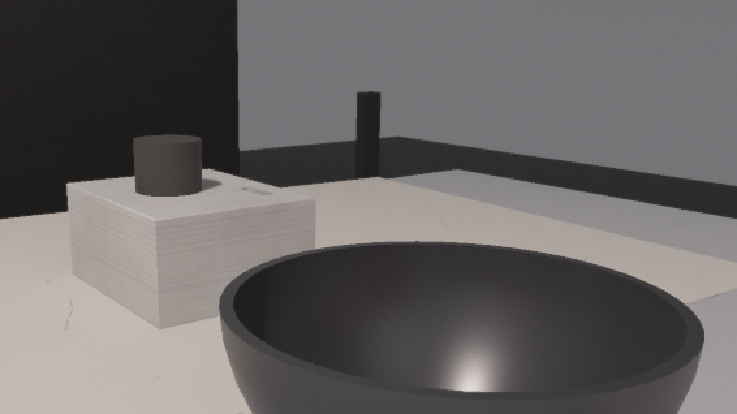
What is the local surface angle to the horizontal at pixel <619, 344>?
about 68°
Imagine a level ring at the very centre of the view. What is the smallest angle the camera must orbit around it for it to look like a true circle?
about 78°
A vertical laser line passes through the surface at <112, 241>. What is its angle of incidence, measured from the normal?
about 90°
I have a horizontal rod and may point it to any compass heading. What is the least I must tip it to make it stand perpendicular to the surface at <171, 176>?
about 0°
